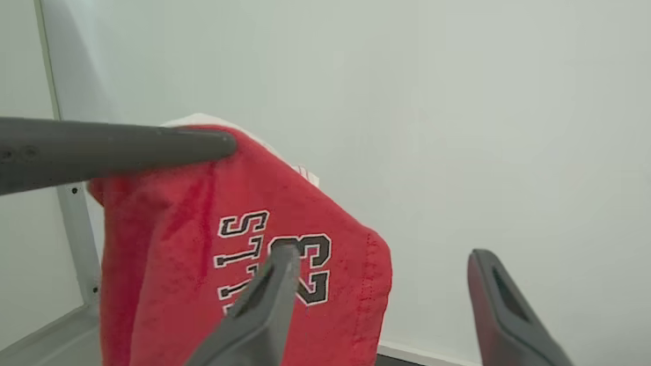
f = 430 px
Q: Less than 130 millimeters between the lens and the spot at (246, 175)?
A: nope
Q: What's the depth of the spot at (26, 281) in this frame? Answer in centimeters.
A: 85 centimeters
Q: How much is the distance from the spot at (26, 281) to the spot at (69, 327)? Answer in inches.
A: 6 inches
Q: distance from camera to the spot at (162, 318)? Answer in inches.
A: 7 inches
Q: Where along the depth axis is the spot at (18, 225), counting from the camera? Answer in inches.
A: 33 inches
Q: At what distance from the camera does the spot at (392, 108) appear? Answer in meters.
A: 0.71 meters
